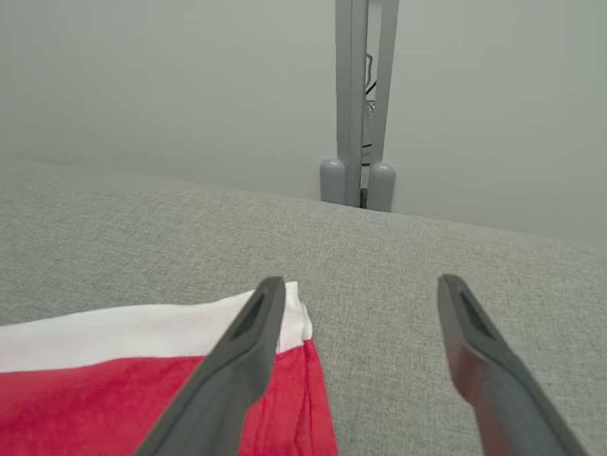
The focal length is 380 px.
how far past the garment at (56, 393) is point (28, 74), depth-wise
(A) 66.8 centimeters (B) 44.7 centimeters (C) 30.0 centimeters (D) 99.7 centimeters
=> B
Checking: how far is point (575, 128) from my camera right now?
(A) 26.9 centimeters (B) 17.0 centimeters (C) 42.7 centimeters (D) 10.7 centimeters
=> C
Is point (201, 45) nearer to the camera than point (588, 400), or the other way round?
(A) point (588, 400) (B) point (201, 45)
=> A
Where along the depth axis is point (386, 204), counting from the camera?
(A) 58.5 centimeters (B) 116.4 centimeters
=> A
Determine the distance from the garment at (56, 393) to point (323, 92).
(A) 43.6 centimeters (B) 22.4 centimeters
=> A
